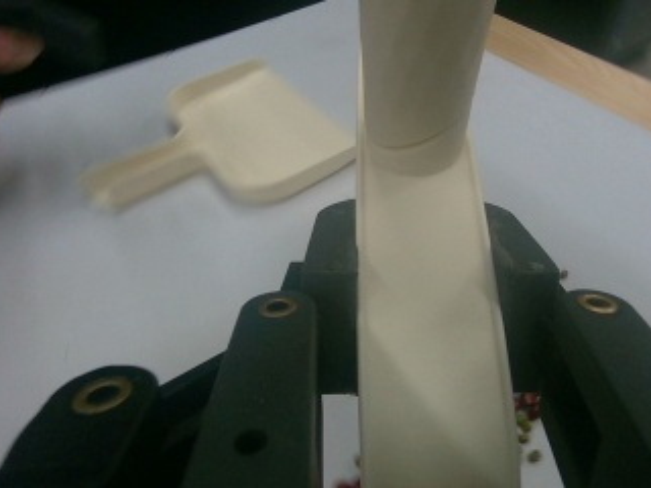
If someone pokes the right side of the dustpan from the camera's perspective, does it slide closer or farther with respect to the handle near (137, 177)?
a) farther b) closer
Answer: b
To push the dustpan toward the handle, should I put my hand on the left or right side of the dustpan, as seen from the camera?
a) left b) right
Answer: b
